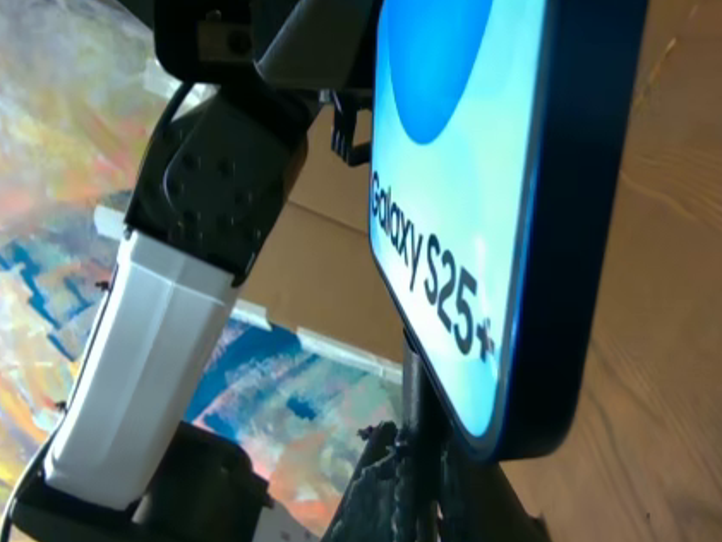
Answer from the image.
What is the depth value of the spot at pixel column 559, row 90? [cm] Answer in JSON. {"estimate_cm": 4.3}
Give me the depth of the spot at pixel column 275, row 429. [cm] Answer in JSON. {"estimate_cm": 109.6}
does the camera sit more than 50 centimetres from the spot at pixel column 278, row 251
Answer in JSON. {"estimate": true}
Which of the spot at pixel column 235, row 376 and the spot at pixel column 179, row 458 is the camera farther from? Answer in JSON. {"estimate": "spot at pixel column 235, row 376"}
